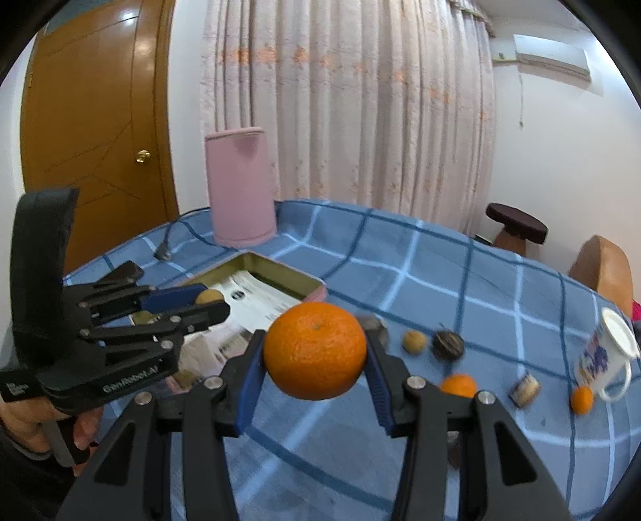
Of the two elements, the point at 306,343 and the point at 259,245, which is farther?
the point at 259,245

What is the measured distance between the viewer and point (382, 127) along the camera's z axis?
1199mm

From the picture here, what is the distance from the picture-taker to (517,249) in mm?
1487

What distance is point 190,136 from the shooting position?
85.4cm

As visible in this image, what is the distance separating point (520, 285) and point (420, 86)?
4.920 ft

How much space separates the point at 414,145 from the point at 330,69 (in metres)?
0.705

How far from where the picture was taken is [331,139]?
1146 mm

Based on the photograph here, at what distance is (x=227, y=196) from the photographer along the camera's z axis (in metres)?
0.422

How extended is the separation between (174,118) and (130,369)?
1.154 meters

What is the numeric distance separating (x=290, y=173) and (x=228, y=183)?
30.53 inches

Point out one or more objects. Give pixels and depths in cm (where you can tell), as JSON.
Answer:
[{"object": "tin", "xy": [281, 277], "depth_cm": 33.5}, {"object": "white mug", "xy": [605, 355]}]

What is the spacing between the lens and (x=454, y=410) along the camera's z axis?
0.063 metres

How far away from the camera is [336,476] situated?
0.143 metres

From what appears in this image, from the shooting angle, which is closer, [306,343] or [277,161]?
[306,343]

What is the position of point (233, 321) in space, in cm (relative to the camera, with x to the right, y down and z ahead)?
(-9.8, 5.8, 29.1)

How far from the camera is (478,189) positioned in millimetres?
1858

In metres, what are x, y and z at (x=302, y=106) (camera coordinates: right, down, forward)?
(-0.048, -0.767, 0.932)

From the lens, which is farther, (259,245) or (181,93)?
(181,93)
